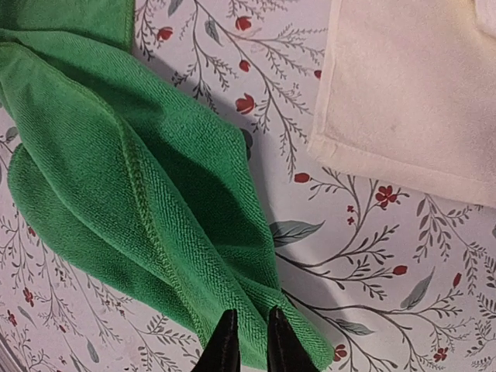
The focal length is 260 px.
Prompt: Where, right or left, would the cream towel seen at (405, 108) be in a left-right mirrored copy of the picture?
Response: left

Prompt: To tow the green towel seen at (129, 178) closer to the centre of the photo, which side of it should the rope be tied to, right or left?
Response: right

